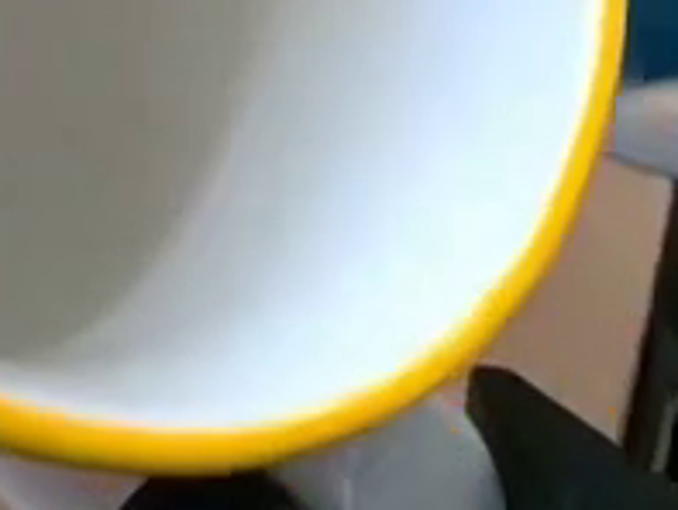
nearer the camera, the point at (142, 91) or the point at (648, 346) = The point at (142, 91).
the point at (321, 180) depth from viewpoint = 10.1 cm.
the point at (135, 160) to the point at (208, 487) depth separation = 4.7 cm.
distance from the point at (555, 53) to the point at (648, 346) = 19.4 cm.
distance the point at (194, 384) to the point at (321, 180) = 2.8 cm.
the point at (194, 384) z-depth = 7.9 cm.
